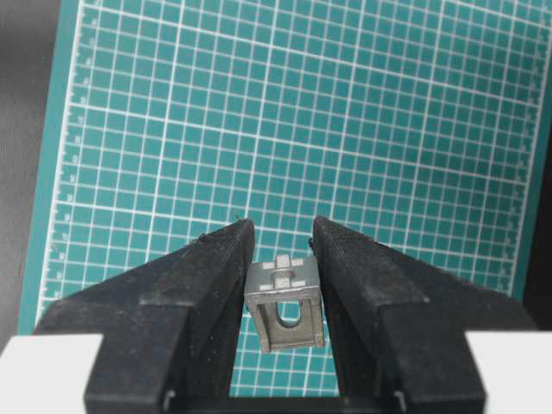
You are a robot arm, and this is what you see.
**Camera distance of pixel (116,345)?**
approx. 0.072 meters

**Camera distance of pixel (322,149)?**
approx. 0.319 meters

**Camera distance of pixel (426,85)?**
approx. 0.331 meters

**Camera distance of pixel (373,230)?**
approx. 0.331 meters

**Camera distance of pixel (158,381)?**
approx. 0.065 meters

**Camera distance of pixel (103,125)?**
approx. 0.289 meters

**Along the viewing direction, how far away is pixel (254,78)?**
approx. 0.305 meters

